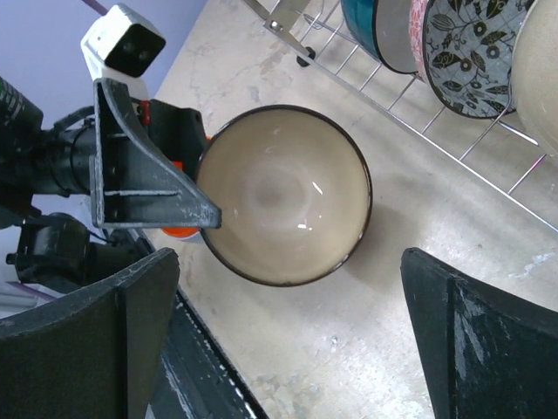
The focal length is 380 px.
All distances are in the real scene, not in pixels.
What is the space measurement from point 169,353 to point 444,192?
1.151 feet

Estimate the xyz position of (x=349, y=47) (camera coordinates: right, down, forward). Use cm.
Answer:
(7.7, -17.7, 41.2)

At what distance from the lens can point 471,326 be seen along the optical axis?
0.292ft

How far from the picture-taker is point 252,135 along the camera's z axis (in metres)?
0.285

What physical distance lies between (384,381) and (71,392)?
251mm

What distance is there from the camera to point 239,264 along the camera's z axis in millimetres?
279

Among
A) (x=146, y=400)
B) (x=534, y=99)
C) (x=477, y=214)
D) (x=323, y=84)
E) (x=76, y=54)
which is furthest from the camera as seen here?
(x=76, y=54)

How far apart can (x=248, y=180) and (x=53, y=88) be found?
545 millimetres

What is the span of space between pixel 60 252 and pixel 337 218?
0.348 meters

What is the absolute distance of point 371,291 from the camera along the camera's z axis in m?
0.307

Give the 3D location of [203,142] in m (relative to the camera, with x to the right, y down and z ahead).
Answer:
(-0.067, -0.060, 0.344)

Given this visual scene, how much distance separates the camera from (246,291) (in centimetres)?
40.4

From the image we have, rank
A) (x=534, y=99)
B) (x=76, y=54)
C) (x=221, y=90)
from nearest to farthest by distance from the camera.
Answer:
(x=534, y=99) → (x=221, y=90) → (x=76, y=54)

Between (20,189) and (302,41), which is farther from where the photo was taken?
(302,41)

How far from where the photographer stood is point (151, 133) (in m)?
0.313

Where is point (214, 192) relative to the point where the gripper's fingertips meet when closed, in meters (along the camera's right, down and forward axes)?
(-0.051, -0.030, 0.133)

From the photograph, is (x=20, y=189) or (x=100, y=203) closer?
(x=100, y=203)

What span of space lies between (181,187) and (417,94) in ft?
0.734

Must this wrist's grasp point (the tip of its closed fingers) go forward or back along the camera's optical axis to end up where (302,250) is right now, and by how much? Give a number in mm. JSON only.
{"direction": "forward", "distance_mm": 146}

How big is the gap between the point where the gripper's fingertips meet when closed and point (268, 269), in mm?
138

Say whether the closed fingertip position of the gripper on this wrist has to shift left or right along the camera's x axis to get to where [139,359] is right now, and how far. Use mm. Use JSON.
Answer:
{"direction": "left", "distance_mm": 45}

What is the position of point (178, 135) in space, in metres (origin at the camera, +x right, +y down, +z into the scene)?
(-0.090, -0.066, 0.344)

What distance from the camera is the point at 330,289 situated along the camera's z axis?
1.099ft

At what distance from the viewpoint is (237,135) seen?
0.280 meters

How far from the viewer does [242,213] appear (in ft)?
0.963

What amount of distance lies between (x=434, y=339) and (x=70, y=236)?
18.62 inches

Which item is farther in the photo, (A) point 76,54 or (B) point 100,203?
(A) point 76,54
